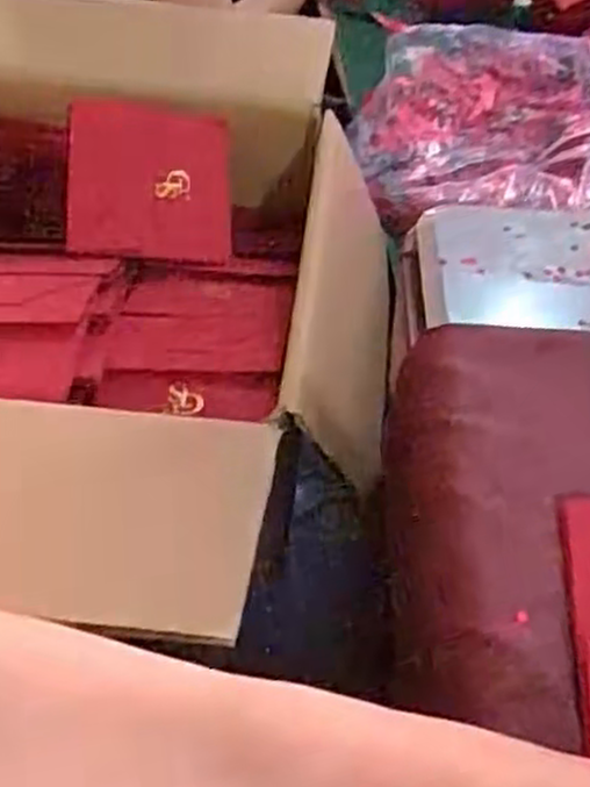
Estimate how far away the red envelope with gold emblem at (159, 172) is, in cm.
80.5
